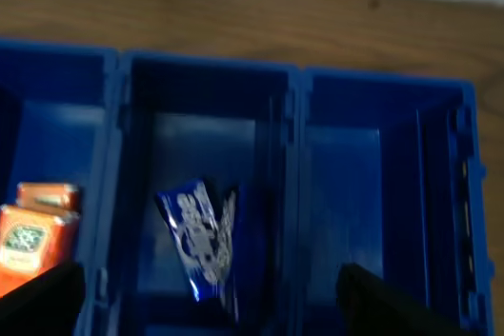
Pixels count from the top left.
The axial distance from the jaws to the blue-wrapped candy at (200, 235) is 8.8 cm.
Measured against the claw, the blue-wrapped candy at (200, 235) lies left.
